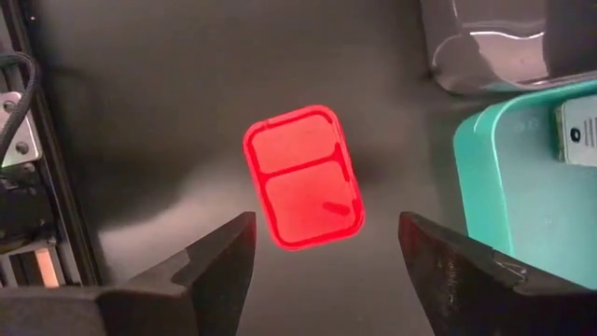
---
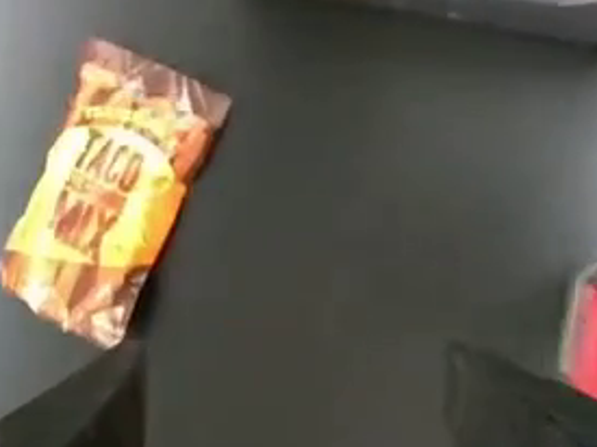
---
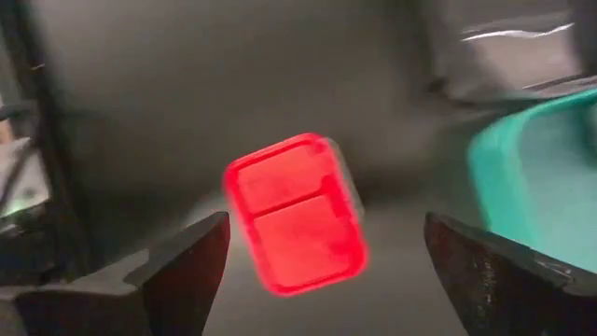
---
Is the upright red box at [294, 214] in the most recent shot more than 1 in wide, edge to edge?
Yes.
